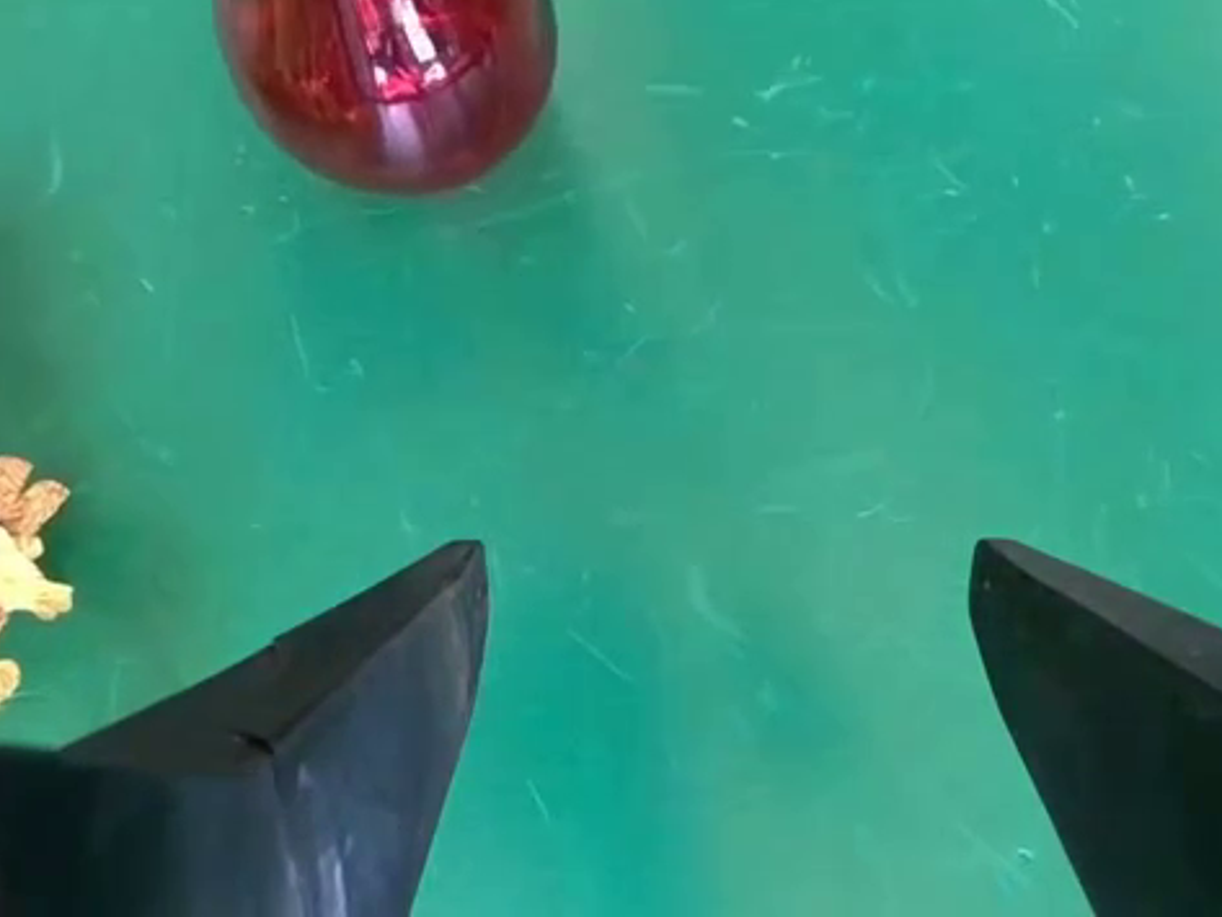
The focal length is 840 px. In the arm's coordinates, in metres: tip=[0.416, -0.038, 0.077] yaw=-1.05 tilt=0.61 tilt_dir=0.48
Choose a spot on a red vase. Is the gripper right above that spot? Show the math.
Red vase: at (391, 78)
Going straight down, the gripper lands at: (676, 617)
Error right in the image: about -0.054 m
Error up in the image: about 0.087 m
Image right, in the arm's axes = (cos(yaw), sin(yaw)) = (cos(-1.05), sin(-1.05)) = (0.498, -0.867)
Image up, in the arm's axes = (-sin(yaw), cos(yaw)) = (0.867, 0.498)
Move = error right * image right + error up * image up = -0.054 * (0.498, -0.867) + 0.087 * (0.867, 0.498) = (0.049, 0.090) m
New position = tip + move = (0.416, -0.038) + (0.049, 0.090) = (0.465, 0.052) m
Length of the move = sqrt(0.049^2 + 0.090^2) = 0.102 m
Lined up (within 0.02 m)? 0.102 >= 0.02, so no
